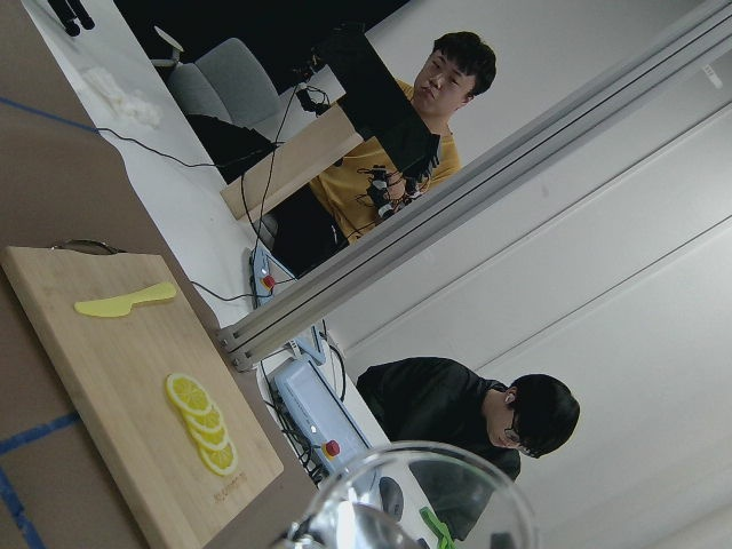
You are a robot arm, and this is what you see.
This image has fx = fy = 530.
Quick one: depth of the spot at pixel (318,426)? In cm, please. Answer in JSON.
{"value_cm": 104.7}
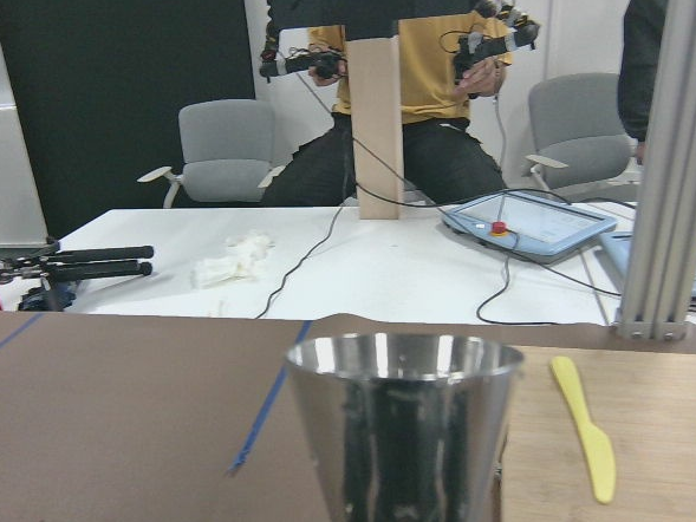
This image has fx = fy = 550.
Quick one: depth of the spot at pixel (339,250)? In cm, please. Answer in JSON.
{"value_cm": 114.5}
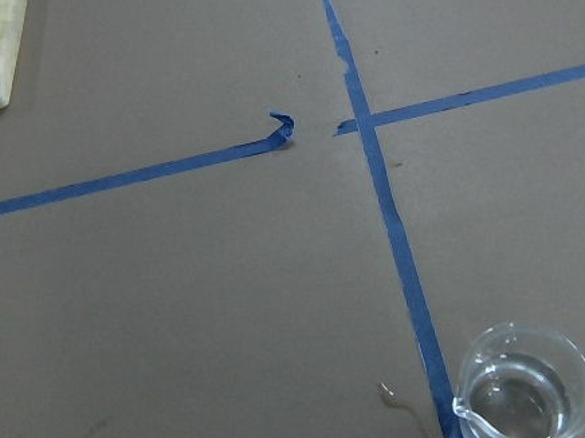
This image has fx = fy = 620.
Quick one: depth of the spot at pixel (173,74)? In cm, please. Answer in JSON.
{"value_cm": 43.8}
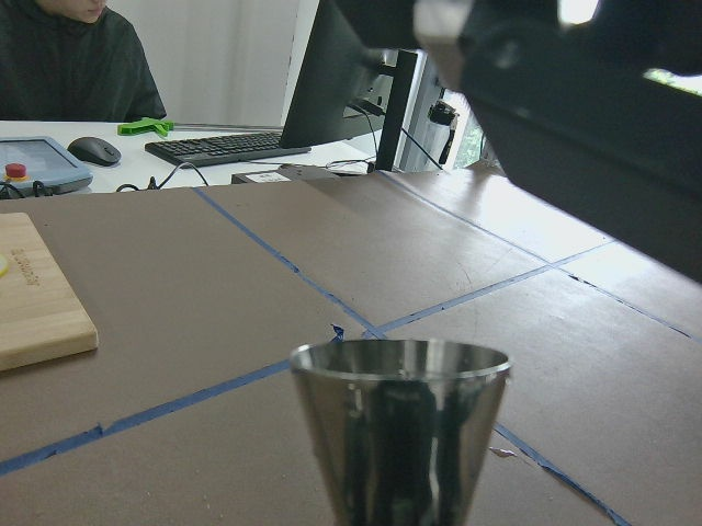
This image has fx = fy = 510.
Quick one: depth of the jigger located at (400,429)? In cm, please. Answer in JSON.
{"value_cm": 18.1}
